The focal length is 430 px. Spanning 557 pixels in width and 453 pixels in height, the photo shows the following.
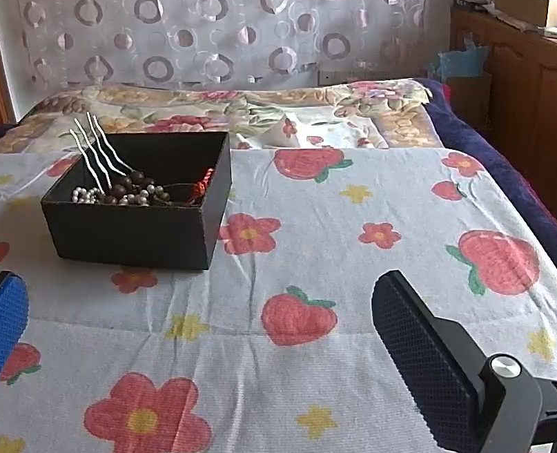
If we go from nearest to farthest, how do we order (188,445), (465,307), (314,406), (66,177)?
(188,445), (314,406), (465,307), (66,177)

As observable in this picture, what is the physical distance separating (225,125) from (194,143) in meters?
0.85

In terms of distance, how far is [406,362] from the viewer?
3.77 inches

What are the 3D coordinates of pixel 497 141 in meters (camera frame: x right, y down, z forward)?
(0.987, -0.326, 1.681)

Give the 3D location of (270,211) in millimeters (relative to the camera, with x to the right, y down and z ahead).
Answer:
(-7, -13, 367)

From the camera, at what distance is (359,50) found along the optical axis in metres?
1.99

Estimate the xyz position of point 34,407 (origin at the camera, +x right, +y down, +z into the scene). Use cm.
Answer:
(-13.2, 11.1, 20.0)

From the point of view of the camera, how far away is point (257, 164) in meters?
0.44

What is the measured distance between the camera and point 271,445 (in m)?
0.20

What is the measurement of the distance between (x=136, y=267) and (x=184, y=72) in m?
1.92

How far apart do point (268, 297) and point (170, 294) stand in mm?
66

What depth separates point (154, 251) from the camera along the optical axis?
0.966ft

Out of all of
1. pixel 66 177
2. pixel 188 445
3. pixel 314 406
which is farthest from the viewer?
pixel 66 177

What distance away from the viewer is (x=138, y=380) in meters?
0.23

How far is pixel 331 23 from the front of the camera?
75.48 inches

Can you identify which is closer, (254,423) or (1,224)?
(254,423)

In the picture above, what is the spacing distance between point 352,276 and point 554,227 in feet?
2.20

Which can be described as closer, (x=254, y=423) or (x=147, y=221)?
(x=254, y=423)

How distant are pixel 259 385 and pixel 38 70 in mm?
2301

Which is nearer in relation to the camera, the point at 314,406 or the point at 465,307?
the point at 314,406

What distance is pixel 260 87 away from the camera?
209.0 centimetres

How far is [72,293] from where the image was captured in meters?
0.28

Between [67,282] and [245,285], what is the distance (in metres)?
0.13
